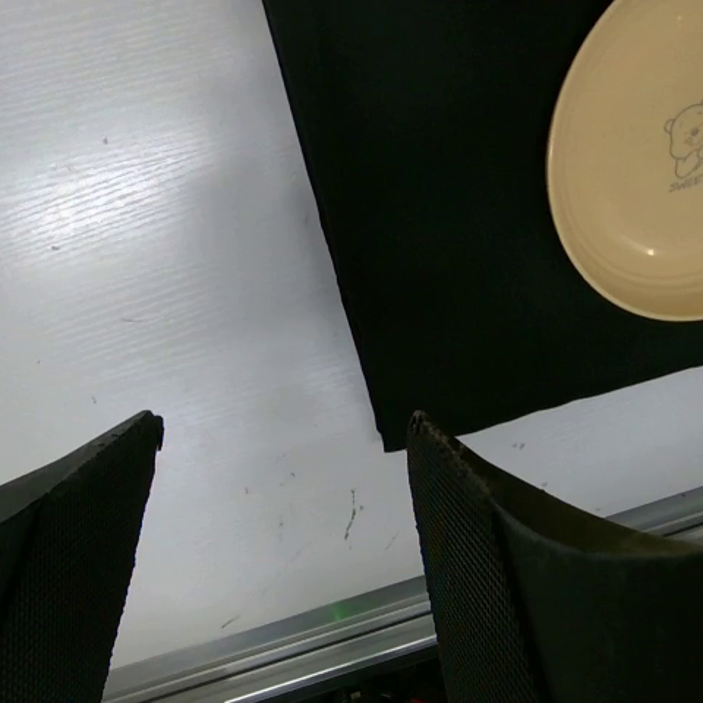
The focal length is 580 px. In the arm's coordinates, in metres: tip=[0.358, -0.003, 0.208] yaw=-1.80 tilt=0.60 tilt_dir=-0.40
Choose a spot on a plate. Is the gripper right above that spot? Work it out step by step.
Plate: at (658, 176)
Going straight down, the gripper lands at: (255, 288)
Offset right in the picture: about 0.233 m
Offset up in the picture: about 0.065 m
Picture right, in the arm's axes = (cos(yaw), sin(yaw)) = (cos(-1.80), sin(-1.80)) = (-0.227, -0.974)
Picture up, in the arm's axes = (-sin(yaw), cos(yaw)) = (0.974, -0.227)
Move = offset right * picture right + offset up * picture up = 0.233 * (-0.227, -0.974) + 0.065 * (0.974, -0.227) = (0.010, -0.242) m
New position = tip + move = (0.358, -0.003) + (0.010, -0.242) = (0.368, -0.245) m
Distance to move = sqrt(0.010^2 + (-0.242)^2) = 0.242 m
Lined up (within 0.02 m)? 0.242 >= 0.02, so no
